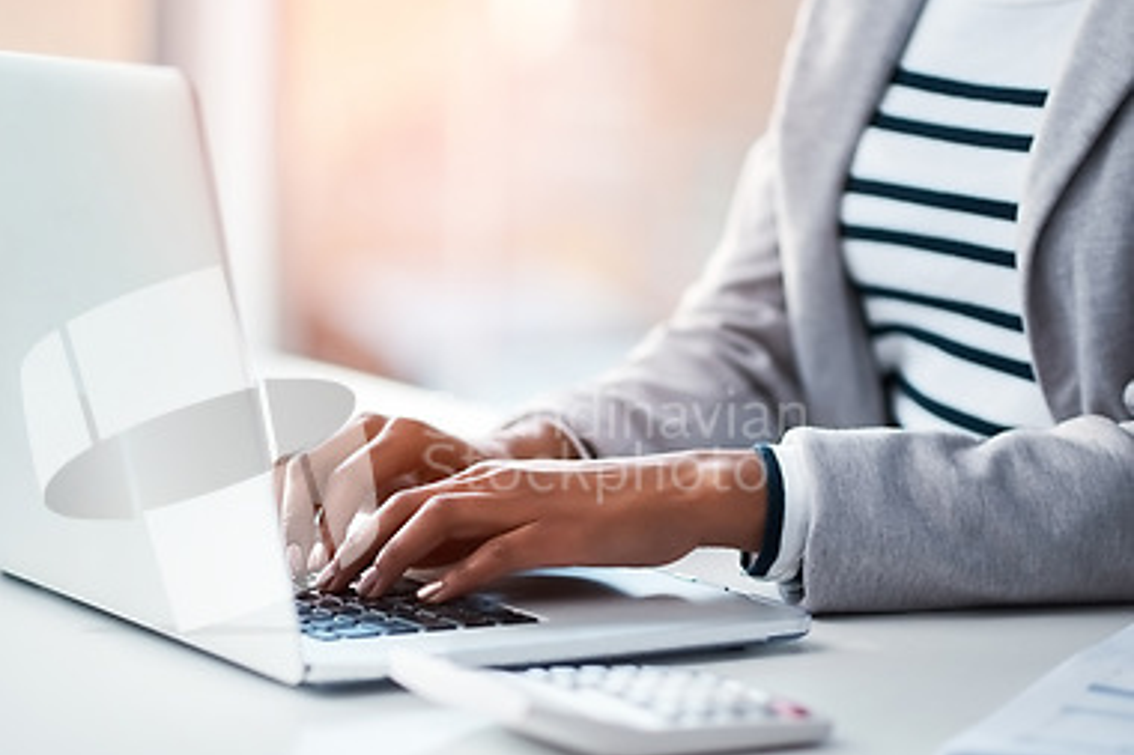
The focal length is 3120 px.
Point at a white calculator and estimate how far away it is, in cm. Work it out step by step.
Position in the image: (619, 708)
Edges: (392, 675), (828, 732)
Span in the image = √((828 − 392)² + (732 − 675)²) = 440 px
Physical span ≈ 15.4 cm
Depth = focal length × physical span ÷ span in the image = 3120 × 15.4 ÷ 440 = 109.2 cm
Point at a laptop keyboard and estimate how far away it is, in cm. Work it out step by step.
Position in the image: (398, 616)
Edges: (299, 616), (532, 616)
Span in the image = 532 − 299 = 233 px
Physical span ≈ 9.2 cm
Depth = focal length × physical span ÷ span in the image = 3120 × 9.2 ÷ 233 = 123.2 cm
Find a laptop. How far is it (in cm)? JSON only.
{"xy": [147, 377], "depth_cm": 117.6}
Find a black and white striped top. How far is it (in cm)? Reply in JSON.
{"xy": [956, 201], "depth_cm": 157.6}
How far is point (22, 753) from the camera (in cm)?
110.5
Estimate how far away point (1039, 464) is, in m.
1.330
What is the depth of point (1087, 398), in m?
1.480
